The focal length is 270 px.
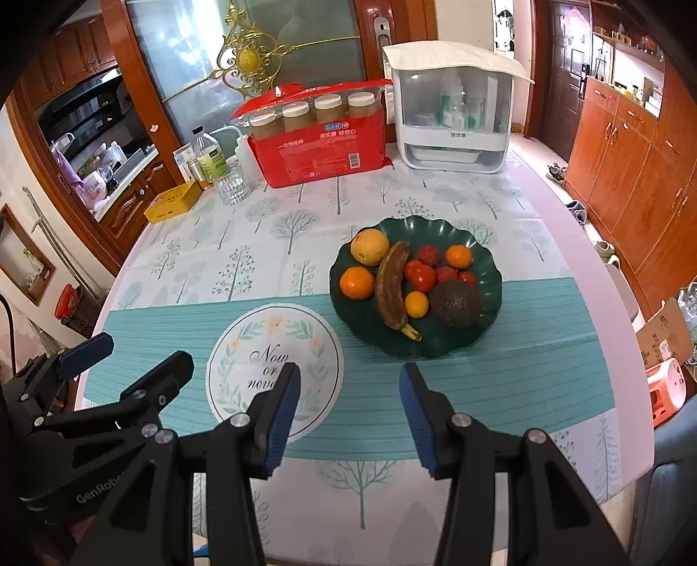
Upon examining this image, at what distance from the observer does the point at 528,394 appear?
0.260 meters

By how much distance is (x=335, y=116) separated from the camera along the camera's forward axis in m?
0.438

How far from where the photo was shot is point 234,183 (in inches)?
21.68

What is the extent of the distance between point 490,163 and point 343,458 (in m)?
0.640

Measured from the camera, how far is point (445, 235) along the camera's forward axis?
15.52 inches

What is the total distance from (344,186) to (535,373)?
500 millimetres

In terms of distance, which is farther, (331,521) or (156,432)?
(331,521)

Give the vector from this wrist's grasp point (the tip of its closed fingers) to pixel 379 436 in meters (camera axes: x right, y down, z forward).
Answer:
(0.032, 0.117, 0.140)

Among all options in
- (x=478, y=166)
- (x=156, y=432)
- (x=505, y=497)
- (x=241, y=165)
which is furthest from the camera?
(x=241, y=165)

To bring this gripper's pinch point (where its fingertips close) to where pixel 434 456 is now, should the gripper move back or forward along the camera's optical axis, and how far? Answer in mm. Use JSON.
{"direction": "back", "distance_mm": 62}

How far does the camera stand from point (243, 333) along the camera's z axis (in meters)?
0.370

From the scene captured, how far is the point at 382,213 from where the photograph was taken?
0.471m

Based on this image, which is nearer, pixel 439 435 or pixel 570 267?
pixel 439 435

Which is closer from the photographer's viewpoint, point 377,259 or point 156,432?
point 156,432

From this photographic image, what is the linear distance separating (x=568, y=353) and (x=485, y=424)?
0.540 ft

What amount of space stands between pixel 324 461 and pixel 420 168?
58.9 cm

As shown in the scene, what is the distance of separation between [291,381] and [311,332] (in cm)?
25.7

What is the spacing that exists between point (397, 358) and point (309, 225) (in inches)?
11.73

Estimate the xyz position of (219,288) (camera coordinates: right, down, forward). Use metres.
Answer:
(-0.228, -0.019, 0.429)

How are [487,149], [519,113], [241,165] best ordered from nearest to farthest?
[487,149]
[241,165]
[519,113]

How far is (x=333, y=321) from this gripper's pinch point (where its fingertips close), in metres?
0.233

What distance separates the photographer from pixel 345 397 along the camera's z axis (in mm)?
301

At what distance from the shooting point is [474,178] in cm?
50.5

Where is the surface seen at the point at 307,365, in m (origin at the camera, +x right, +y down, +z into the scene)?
(-0.053, 0.084, 0.331)

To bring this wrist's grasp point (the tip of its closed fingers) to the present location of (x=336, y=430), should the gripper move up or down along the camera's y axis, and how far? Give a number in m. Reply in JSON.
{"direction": "down", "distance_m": 0.114}

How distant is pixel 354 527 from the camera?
0.211 meters

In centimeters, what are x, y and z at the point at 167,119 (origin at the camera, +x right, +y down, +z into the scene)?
(-55.3, -54.8, 52.7)
